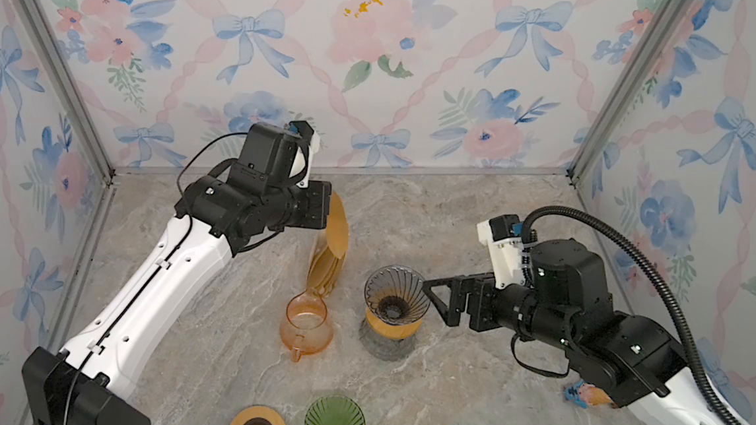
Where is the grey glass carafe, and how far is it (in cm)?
(385, 348), 89.9 cm
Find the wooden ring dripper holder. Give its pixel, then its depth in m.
(407, 329), 0.857 m
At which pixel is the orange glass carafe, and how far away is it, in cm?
(307, 325), 97.8 cm
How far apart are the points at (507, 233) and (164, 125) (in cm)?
85.8
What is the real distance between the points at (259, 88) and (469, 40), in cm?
46.2
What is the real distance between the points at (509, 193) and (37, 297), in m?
1.082
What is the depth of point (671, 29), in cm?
95.6
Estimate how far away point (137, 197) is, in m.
1.194
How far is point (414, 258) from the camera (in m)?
1.088
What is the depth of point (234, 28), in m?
0.999
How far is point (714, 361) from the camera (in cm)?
84.8
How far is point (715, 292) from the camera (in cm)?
84.8
